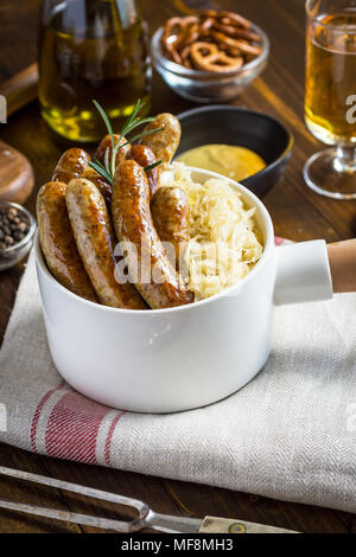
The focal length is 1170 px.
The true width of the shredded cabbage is 50 millimeters.
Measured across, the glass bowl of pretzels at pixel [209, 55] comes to 107 millimeters.
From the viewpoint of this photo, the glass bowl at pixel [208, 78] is 1065 millimeters away.
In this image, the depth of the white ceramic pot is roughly 754 millimeters.
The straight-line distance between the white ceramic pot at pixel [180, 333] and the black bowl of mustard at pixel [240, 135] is 318 millimeters.
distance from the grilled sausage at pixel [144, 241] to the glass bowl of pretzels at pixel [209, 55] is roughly 378 millimeters
